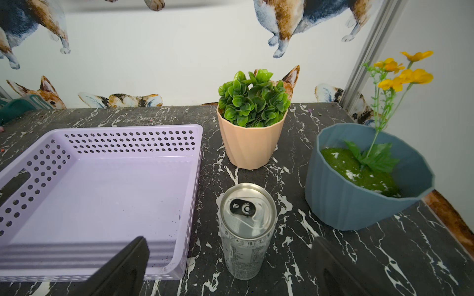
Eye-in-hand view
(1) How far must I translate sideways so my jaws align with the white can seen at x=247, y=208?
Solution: 16 mm right
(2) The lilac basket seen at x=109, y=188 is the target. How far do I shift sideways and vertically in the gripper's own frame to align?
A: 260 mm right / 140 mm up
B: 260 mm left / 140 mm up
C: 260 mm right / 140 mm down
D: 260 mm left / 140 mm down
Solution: D
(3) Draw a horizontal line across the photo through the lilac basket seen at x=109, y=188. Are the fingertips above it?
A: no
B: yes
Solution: A
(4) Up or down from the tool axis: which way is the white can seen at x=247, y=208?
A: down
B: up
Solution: A
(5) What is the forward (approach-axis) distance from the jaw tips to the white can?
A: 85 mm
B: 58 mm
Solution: B
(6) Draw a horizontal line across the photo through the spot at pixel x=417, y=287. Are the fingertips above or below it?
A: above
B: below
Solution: A
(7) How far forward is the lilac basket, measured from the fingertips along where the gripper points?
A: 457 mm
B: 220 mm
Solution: B
